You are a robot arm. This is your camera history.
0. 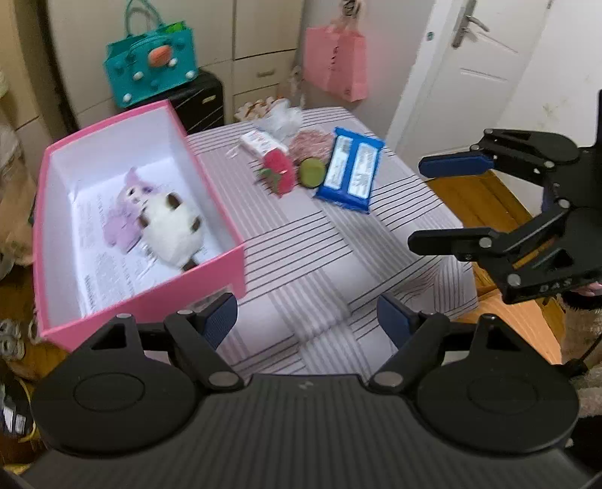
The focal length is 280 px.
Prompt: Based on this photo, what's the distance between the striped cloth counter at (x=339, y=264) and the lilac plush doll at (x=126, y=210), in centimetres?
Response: 28.7

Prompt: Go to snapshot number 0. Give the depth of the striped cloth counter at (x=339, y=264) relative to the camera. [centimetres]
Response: 35.7

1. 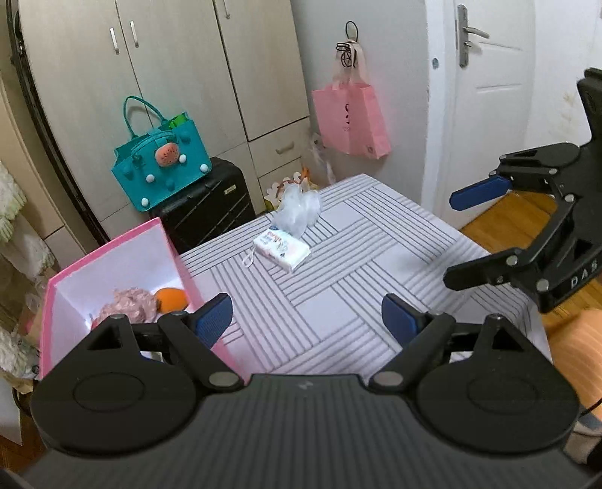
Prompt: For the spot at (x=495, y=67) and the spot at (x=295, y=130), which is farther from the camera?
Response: spot at (x=295, y=130)

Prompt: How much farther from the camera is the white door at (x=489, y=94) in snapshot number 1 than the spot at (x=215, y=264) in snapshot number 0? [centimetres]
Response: 62.1

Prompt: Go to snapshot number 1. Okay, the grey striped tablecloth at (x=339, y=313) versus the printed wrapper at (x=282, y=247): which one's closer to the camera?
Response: grey striped tablecloth

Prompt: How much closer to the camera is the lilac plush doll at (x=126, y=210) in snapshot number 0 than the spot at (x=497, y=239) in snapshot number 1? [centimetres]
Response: 87.4

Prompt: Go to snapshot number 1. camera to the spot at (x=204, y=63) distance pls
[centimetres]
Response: 86.4

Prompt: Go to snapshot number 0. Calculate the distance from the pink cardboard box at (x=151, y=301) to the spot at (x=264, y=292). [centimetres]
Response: 14.5

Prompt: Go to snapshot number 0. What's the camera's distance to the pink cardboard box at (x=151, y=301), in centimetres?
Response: 20.0

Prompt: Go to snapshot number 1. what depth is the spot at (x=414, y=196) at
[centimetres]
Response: 98.7

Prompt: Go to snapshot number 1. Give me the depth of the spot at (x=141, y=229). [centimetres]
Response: 33.2

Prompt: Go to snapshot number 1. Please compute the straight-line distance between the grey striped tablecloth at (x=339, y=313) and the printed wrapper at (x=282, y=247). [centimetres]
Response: 12.3

